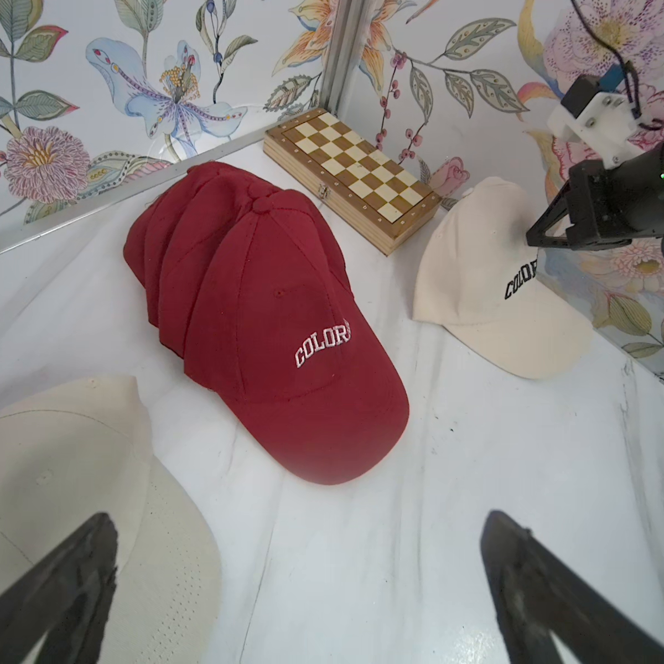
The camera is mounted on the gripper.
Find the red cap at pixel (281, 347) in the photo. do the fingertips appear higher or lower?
lower
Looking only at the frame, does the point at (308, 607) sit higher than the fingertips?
no
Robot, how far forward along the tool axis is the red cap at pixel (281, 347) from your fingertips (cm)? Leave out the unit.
19.7
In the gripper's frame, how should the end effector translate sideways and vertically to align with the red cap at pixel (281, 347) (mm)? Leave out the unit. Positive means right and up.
-15, -63
